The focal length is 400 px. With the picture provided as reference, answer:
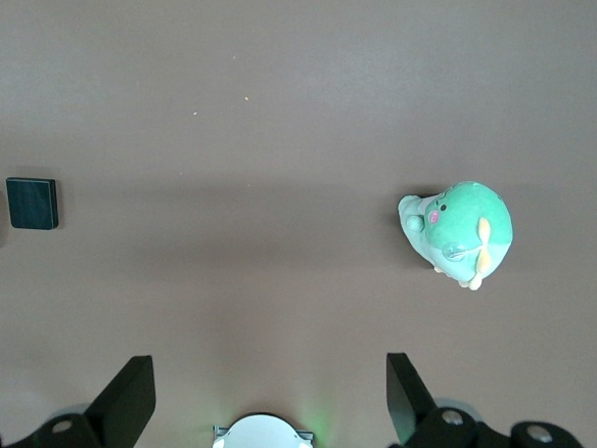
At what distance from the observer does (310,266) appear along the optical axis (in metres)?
0.666

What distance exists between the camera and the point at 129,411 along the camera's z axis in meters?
0.128

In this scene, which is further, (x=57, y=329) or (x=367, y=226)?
(x=57, y=329)

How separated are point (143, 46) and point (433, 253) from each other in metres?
0.515

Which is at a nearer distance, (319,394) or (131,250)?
(131,250)

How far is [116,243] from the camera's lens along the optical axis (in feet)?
2.197

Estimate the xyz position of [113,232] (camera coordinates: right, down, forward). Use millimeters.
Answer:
(-312, 15, 664)

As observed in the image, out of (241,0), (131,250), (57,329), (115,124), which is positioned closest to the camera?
(241,0)

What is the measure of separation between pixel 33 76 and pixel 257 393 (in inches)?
25.65

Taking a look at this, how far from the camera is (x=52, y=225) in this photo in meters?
0.648

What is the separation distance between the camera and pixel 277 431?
2.356 feet

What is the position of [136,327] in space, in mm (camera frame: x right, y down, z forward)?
(-291, 186, 709)

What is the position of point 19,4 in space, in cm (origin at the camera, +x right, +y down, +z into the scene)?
(-41.6, -32.8, 57.9)

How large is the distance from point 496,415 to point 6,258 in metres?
0.922

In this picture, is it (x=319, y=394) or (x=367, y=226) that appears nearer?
(x=367, y=226)

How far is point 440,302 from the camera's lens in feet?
2.209

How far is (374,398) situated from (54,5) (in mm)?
831

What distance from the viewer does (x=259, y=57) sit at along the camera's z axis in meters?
0.586

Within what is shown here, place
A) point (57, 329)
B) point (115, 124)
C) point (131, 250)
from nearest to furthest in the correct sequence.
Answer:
point (115, 124), point (131, 250), point (57, 329)

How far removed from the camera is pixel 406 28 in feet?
1.862

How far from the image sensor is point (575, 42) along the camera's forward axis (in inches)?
22.19

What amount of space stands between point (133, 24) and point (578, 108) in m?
0.678

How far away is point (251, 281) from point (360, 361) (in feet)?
0.793
